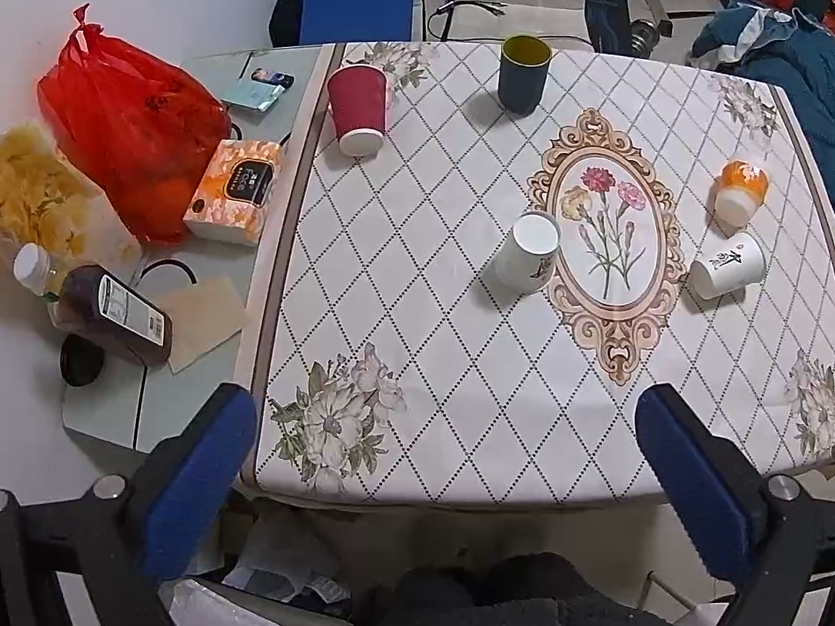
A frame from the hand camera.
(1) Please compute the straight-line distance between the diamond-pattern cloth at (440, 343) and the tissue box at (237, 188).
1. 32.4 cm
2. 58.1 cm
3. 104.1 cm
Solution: 1.
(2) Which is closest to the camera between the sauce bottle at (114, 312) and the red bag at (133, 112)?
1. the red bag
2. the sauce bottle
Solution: 2.
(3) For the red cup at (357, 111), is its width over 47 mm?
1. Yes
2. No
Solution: 1.
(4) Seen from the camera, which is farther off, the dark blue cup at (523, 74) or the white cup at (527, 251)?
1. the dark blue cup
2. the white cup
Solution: 1.
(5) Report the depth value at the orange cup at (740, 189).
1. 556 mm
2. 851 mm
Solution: 1.
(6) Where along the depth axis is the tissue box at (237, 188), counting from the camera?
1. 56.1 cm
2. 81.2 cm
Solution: 1.
